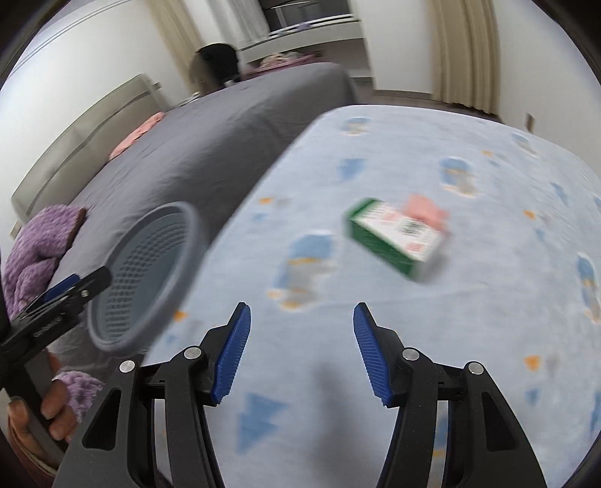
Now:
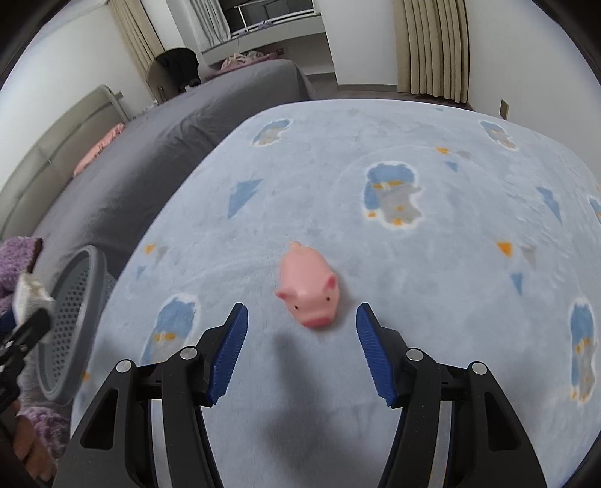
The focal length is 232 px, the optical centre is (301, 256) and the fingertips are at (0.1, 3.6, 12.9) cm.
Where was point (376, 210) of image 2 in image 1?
[451, 185]
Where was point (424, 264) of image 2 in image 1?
[485, 217]
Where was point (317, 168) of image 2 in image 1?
[405, 155]
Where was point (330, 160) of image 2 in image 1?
[413, 151]
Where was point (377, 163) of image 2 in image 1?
[445, 156]
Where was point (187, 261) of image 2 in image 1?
[314, 208]
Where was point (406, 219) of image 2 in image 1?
[470, 192]
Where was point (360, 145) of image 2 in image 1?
[431, 143]
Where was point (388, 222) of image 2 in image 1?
[460, 192]
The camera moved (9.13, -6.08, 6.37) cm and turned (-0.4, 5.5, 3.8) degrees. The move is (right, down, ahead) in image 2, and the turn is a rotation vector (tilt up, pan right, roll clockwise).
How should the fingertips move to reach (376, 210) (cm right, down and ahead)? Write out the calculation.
Match in image 1: (451, 185)
Lens distortion: too large to triangulate
Depth by eye: about 17.6 cm
Right of the camera: about 6.0 cm
Down from the camera: about -3.6 cm
Offset = (right, down, depth) - fingertips = (6.0, -3.6, 17.6) - (0.1, 3.6, 12.9) = (5.9, -7.2, 4.7) cm
Would the fingertips close on that exact spot? no
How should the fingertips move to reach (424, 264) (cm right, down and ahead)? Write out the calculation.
Match in image 1: (485, 217)
Lens distortion: too large to triangulate
Depth by eye: about 14.0 cm
Right of the camera: about 8.3 cm
Down from the camera: about 0.6 cm
Offset = (right, down, depth) - fingertips = (8.3, 0.6, 14.0) - (0.1, 3.6, 12.9) = (8.2, -3.0, 1.1) cm
Would the fingertips close on that exact spot? no
